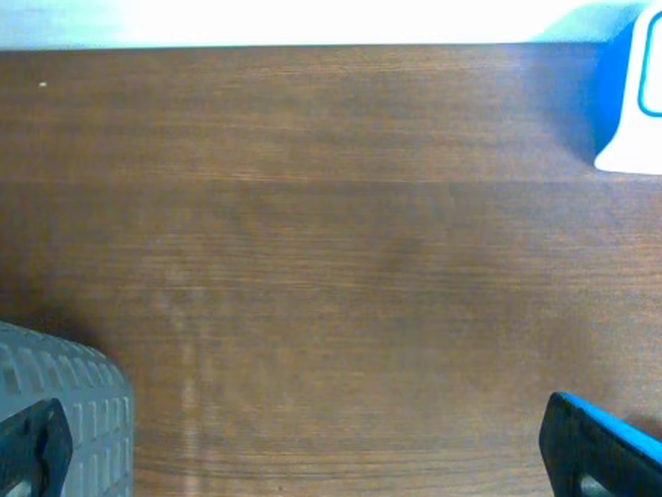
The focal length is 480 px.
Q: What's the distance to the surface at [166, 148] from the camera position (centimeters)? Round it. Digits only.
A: 48
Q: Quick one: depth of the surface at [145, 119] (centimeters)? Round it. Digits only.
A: 48
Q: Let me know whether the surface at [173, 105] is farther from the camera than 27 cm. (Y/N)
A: Y
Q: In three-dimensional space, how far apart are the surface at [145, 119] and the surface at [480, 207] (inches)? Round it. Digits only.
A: 14
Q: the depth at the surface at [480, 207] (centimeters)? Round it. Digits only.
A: 46
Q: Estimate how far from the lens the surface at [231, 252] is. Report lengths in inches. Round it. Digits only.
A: 18
